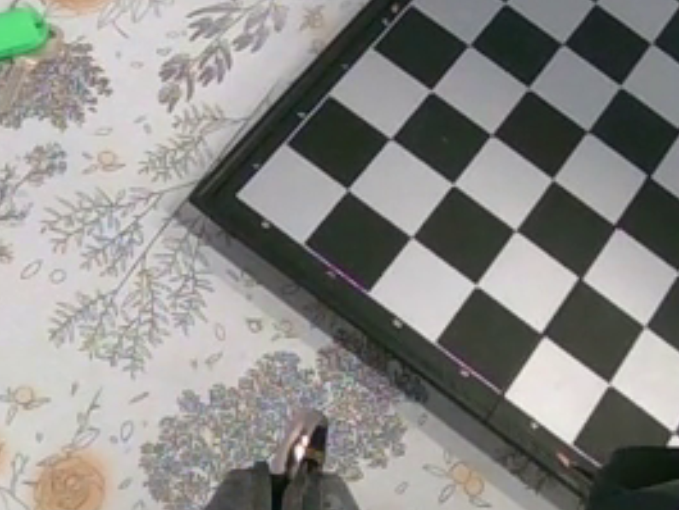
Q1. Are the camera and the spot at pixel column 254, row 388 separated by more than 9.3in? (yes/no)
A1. Yes.

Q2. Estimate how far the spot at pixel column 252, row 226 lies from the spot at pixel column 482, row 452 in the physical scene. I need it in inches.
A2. 5.5in.

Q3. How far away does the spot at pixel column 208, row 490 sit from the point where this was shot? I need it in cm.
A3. 44.3cm.

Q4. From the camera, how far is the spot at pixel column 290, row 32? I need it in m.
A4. 0.552m.

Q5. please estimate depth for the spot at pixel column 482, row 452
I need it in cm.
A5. 47.9cm.

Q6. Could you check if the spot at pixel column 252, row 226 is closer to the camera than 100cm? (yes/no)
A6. Yes.

